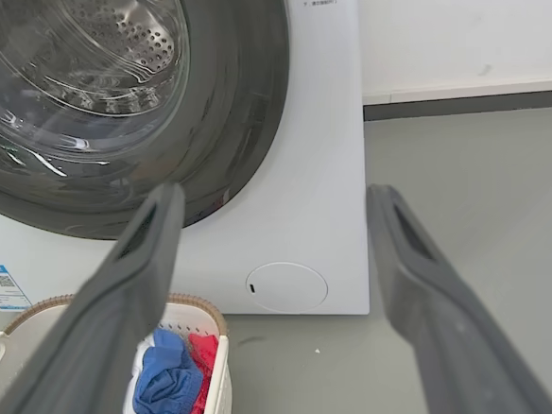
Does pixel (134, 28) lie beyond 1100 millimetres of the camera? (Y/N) N
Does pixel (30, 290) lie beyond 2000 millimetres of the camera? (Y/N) N
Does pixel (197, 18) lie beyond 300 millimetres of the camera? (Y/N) Y
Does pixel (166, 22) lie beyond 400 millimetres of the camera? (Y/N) Y
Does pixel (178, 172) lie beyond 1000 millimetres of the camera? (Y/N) N
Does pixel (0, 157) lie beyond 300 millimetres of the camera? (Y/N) Y
